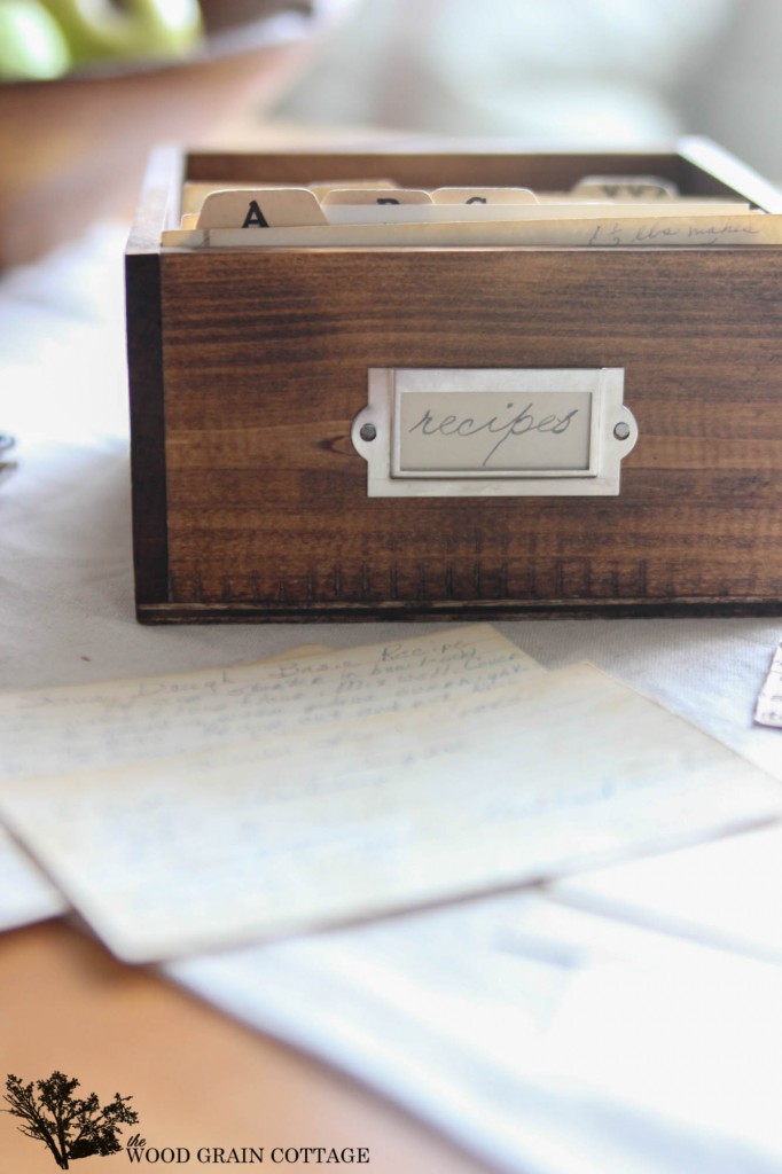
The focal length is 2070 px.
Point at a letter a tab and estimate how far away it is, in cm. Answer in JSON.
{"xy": [260, 208], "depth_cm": 51.3}
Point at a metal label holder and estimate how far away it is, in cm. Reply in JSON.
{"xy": [494, 431], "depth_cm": 52.9}
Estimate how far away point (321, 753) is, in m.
0.48
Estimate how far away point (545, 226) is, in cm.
51.8
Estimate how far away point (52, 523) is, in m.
0.61
